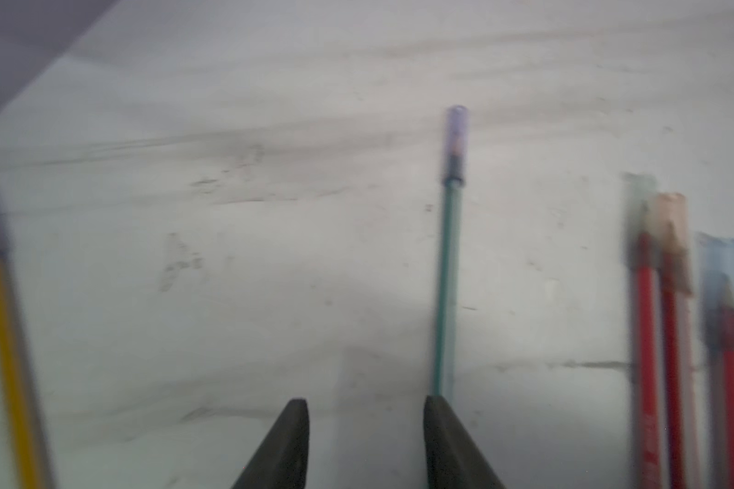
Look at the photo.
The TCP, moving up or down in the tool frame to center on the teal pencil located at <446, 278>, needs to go 0.8 cm up.
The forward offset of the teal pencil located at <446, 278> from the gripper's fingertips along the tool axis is 5.8 cm.
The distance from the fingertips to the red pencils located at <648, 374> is 11.4 cm.
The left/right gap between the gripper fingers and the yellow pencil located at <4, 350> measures 16.3 cm to the left.
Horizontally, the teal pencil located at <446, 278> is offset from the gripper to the right.
